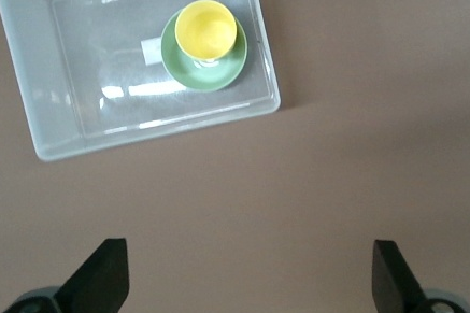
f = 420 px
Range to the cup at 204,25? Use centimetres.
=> 54.2
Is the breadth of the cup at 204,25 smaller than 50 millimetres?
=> no
